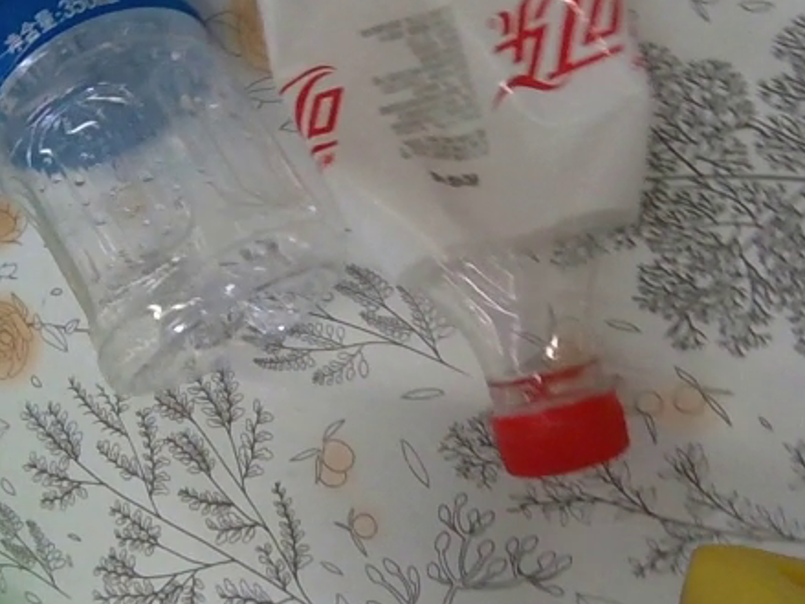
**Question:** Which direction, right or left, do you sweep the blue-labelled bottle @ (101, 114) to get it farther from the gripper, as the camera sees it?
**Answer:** Left

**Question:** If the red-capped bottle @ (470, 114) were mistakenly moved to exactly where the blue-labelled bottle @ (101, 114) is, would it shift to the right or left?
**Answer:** Left

